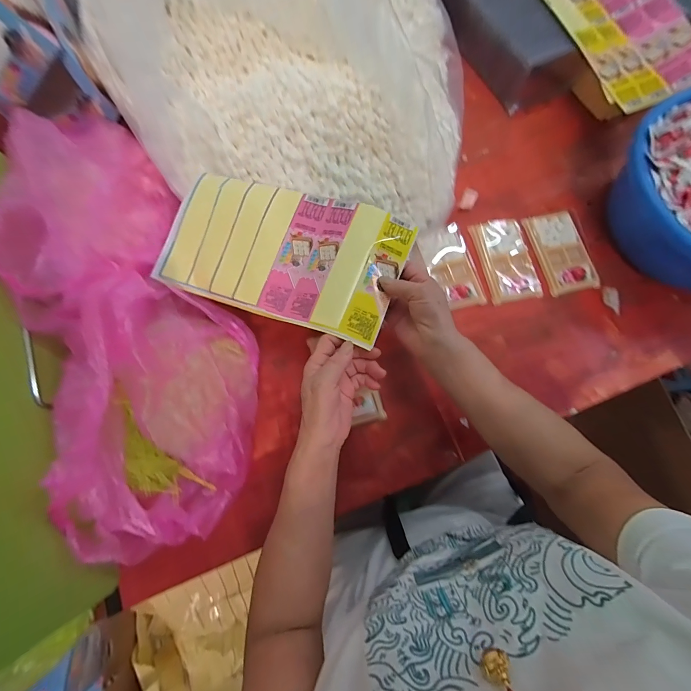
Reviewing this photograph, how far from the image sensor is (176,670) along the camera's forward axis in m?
0.79

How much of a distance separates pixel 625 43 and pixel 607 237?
32.7 cm

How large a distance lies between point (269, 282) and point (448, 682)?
39.9 centimetres

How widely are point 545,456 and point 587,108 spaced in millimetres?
651

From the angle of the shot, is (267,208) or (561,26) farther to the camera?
(561,26)

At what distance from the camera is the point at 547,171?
21.60 inches

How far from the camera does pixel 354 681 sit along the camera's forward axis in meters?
0.21

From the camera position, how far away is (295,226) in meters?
0.42

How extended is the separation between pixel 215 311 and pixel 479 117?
58.5 centimetres

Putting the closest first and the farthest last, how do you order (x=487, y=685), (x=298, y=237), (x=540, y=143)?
(x=487, y=685), (x=298, y=237), (x=540, y=143)

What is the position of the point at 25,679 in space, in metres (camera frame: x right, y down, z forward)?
(-0.333, 0.348, 0.332)

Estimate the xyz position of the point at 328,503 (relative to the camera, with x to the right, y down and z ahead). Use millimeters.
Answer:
(-18, 168, 338)

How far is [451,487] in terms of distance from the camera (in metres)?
0.54

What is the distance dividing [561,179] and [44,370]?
812 mm

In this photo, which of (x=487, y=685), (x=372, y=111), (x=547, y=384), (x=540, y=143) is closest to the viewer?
(x=487, y=685)

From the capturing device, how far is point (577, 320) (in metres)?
0.49

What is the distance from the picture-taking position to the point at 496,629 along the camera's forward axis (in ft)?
0.74

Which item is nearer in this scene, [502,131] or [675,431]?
[502,131]

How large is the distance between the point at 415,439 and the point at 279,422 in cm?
19.5

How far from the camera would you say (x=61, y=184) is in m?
0.38

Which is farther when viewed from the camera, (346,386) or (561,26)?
(561,26)

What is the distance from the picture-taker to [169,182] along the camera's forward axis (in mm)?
493

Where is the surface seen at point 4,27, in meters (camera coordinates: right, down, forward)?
(-0.440, -0.411, 0.412)
